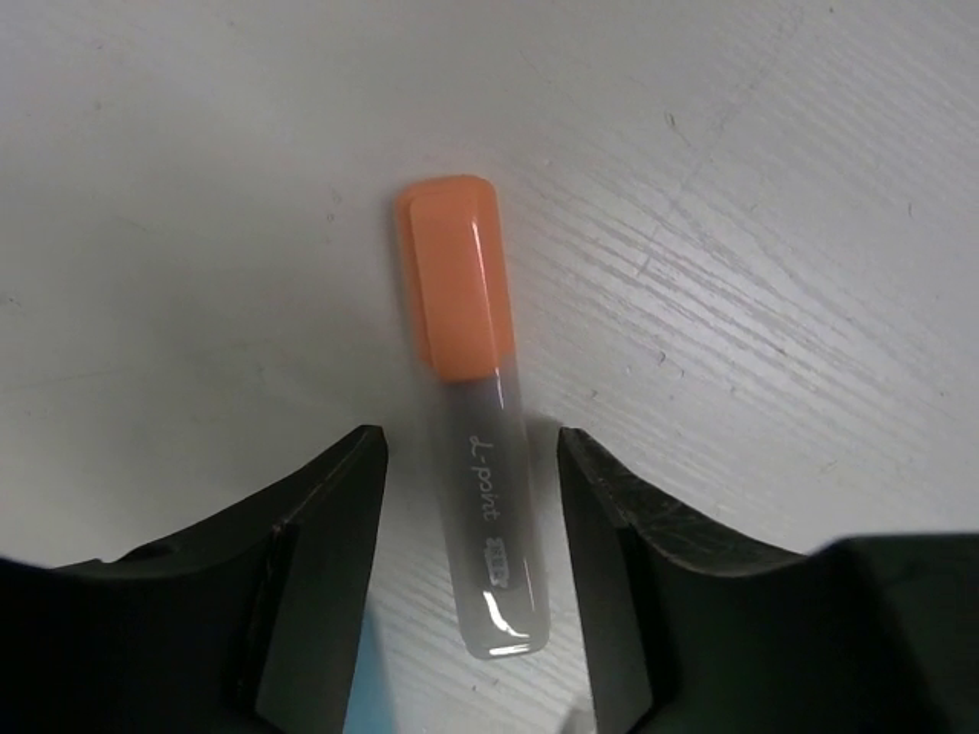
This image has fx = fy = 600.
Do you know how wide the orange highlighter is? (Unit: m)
0.022
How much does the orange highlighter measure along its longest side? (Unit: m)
0.119
